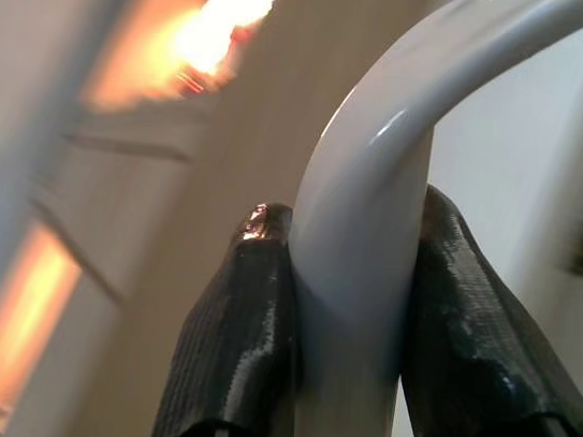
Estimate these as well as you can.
Q: So how far is pixel (347, 199) from pixel (391, 311) (cm)? A rough figure will do.
A: 2 centimetres
Q: Pixel (272, 32) from pixel (397, 331), distance (cm)? A rough figure will do.
A: 91 centimetres
Q: Pick the nearer of pixel (397, 331) and pixel (568, 97).
A: Pixel (397, 331)
Q: What is the distance between pixel (243, 143) and pixel (568, 97), measured point to point (cm)? A rough figure will do.
A: 64 centimetres
Q: I'm trying to figure out if pixel (272, 32) or pixel (391, 311) is closer to the camera. Which?
A: Pixel (391, 311)
